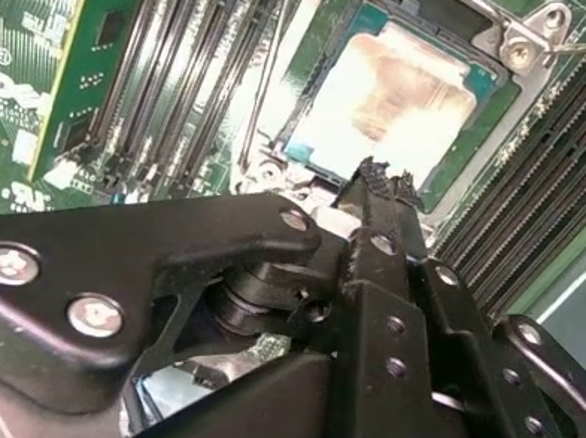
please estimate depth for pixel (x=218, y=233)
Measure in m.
0.099

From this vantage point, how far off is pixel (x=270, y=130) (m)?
0.188

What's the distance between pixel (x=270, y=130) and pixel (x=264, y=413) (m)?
0.128

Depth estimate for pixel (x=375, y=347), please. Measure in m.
0.083

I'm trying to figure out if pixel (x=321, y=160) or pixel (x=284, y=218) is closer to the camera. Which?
pixel (x=284, y=218)

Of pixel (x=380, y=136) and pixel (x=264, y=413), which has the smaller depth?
pixel (x=264, y=413)

